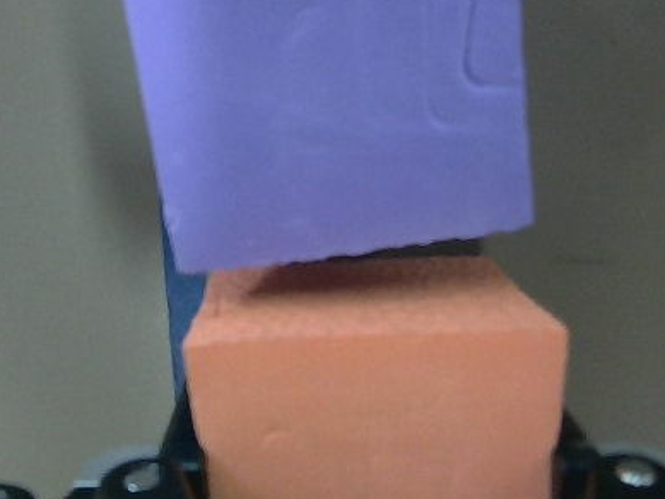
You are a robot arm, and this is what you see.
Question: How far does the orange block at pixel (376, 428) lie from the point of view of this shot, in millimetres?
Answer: approximately 120 mm

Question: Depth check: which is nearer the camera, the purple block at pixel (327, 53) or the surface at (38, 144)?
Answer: the purple block at pixel (327, 53)

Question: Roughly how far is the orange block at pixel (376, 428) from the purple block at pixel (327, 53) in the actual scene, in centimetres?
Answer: approximately 5.6 cm

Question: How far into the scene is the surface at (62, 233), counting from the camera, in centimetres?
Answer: approximately 18.9 cm

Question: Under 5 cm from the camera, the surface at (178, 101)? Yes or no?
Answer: no

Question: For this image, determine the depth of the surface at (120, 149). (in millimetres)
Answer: approximately 183 mm

